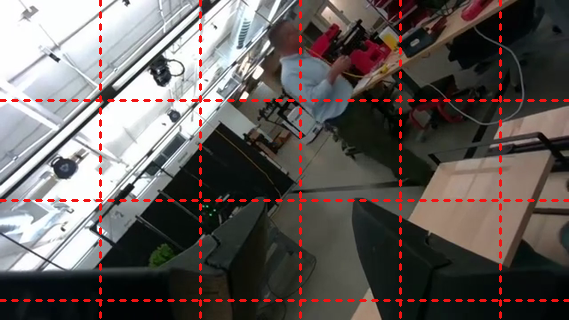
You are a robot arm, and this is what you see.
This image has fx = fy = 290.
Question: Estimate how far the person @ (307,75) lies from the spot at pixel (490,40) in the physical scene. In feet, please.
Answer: 4.1 ft.

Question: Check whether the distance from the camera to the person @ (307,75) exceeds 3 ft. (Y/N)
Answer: Y.

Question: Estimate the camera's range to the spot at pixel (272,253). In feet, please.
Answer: 9.6 ft.

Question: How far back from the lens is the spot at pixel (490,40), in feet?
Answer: 6.1 ft.

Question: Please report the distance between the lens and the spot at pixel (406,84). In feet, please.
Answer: 8.4 ft.

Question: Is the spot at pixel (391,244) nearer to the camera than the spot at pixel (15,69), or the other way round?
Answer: The spot at pixel (391,244).

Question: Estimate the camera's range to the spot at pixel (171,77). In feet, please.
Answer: 12.9 ft.

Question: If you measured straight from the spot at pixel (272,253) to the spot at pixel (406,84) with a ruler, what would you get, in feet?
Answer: 6.8 ft.

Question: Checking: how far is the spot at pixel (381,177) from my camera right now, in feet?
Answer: 9.1 ft.

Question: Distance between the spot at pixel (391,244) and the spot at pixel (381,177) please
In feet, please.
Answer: 9.4 ft.

